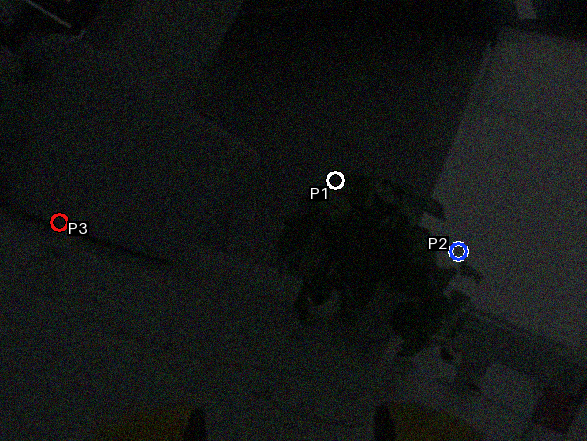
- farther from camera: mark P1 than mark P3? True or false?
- True.
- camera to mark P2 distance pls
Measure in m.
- 2.48m.
